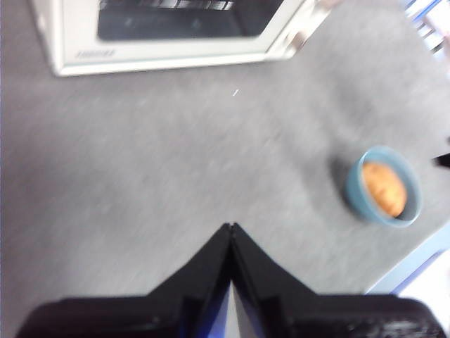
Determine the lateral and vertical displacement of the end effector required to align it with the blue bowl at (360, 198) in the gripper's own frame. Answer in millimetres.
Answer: Right: 188 millimetres, down: 132 millimetres
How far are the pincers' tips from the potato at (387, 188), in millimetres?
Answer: 417 millimetres
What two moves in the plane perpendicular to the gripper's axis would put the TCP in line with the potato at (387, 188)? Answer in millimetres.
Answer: Right: 229 millimetres, down: 120 millimetres
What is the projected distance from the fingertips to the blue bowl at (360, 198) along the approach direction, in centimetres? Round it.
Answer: 32 centimetres
